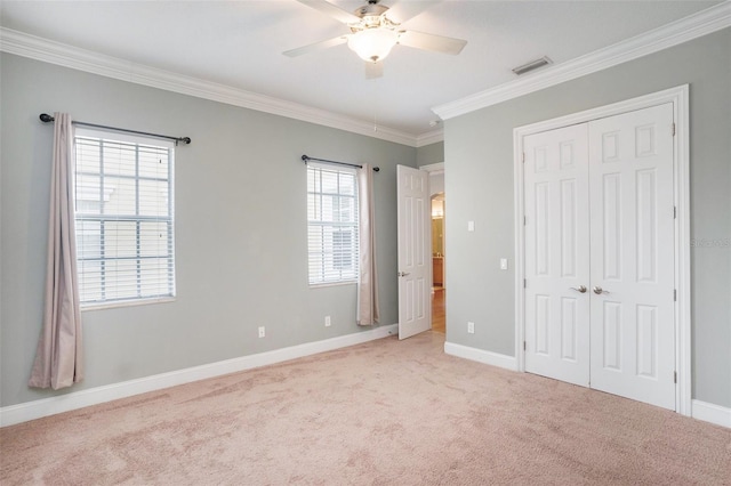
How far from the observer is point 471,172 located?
411cm

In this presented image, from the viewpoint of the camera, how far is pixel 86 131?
301cm

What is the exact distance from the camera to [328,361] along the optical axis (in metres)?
4.09

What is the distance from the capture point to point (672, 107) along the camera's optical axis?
9.08 feet

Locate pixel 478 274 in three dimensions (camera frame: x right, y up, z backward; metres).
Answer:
(1.25, -0.35, -4.06)

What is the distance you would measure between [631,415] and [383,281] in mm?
3072

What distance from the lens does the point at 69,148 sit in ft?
9.45

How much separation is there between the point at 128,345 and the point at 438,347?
10.8 feet

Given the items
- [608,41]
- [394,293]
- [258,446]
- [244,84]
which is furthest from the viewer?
[394,293]

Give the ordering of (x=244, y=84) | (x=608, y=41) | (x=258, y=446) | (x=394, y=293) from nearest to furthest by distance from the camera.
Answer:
(x=258, y=446) → (x=608, y=41) → (x=244, y=84) → (x=394, y=293)

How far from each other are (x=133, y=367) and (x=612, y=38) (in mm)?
4790

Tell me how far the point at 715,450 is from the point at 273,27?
13.3 ft

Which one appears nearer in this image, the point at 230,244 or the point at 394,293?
the point at 230,244

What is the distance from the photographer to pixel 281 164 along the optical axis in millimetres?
4164

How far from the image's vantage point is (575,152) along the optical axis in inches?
130

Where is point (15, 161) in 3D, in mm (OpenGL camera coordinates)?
(-2633, 614, -2746)

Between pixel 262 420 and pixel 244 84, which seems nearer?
pixel 262 420

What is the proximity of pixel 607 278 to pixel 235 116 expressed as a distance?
3.86 m

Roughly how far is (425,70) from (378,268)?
104 inches

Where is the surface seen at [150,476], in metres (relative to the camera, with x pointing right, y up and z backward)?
(-1.25, -1.35, -2.11)

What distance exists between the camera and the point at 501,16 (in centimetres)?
250

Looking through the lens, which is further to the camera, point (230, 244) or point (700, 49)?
point (230, 244)

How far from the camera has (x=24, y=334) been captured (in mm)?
2756
